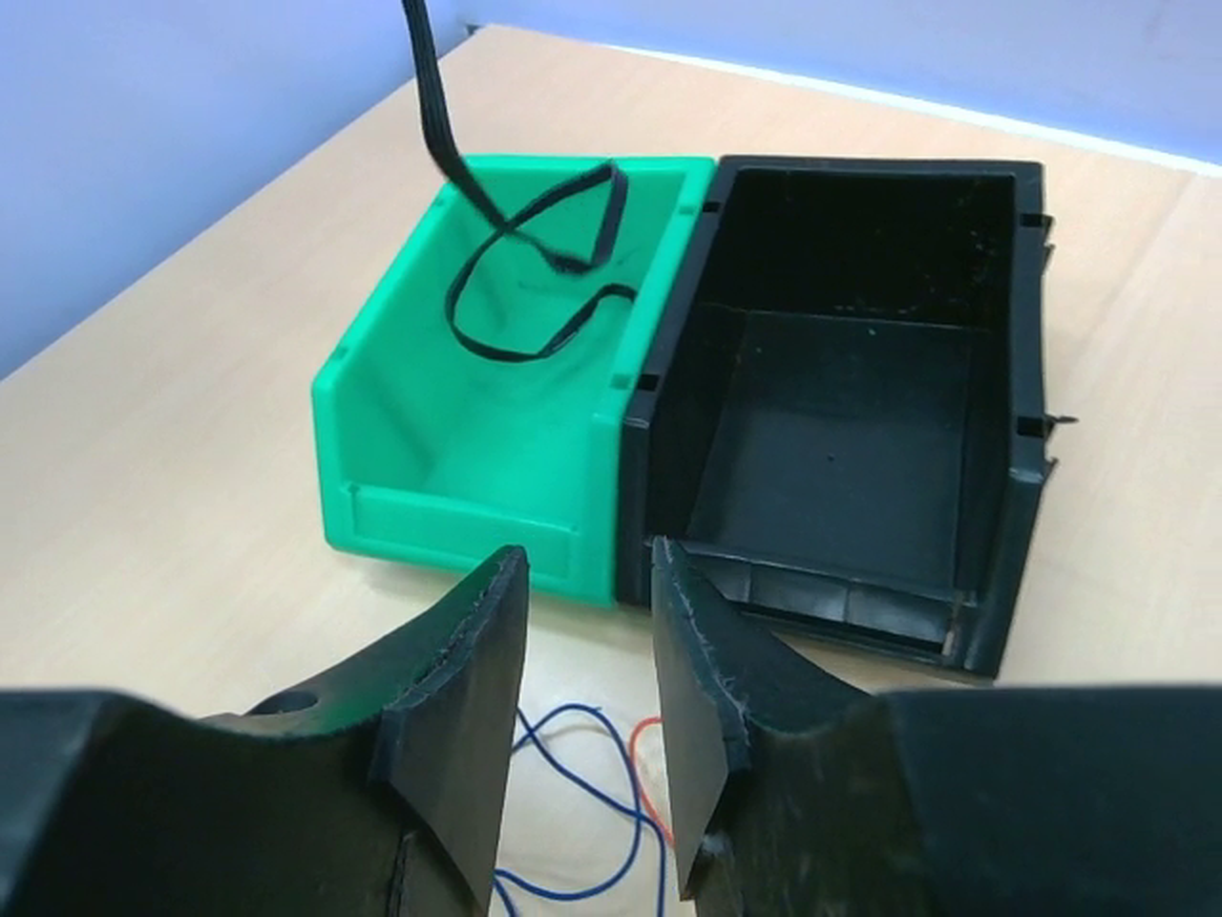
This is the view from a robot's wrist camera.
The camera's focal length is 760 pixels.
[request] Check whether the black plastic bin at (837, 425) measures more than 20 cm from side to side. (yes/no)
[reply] no
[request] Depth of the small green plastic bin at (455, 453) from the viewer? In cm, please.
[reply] Roughly 34.2 cm from the viewpoint.
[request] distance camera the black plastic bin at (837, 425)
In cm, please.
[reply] Its depth is about 31.2 cm.
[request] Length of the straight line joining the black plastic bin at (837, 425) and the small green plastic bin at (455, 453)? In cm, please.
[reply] Close to 16.7 cm.
